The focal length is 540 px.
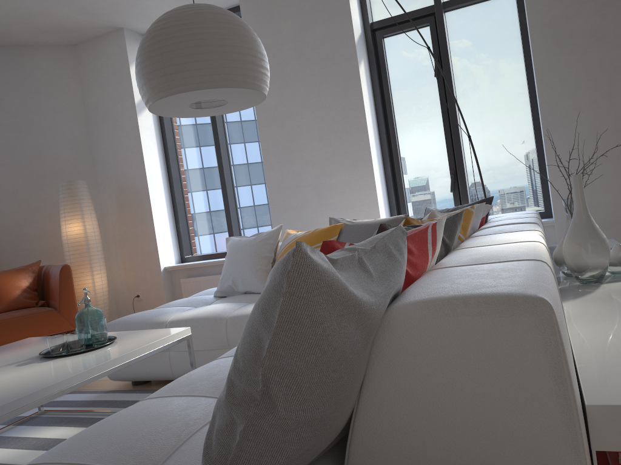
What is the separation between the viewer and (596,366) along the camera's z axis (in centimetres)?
110

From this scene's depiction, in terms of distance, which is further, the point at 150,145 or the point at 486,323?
the point at 150,145

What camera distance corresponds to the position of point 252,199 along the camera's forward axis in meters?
5.43

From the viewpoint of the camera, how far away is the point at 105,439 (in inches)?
50.2

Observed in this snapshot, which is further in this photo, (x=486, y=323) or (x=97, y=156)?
(x=97, y=156)

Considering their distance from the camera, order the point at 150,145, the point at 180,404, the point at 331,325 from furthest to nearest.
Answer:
1. the point at 150,145
2. the point at 180,404
3. the point at 331,325

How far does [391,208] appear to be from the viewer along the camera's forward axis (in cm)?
476

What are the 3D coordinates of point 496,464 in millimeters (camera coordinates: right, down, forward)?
(290, 362, 837)

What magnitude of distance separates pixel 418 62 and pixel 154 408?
4.02 m

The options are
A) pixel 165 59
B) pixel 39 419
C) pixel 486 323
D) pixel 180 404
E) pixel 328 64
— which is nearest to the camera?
pixel 486 323

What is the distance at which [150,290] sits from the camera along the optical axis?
5.43 metres

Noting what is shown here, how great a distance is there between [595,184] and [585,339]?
9.71ft

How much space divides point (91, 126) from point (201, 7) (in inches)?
148

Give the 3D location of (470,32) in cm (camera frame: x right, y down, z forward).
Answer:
(134, -168, 451)

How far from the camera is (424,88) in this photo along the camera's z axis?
469cm

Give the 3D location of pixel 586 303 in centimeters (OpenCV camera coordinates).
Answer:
(84, 22, 165)

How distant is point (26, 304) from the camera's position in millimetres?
4423

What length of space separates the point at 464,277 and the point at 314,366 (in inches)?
15.3

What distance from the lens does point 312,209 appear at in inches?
184

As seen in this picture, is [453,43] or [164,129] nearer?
[453,43]

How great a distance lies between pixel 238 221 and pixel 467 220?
3.66m

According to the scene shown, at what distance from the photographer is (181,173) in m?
5.73

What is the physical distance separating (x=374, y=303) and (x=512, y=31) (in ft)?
13.9
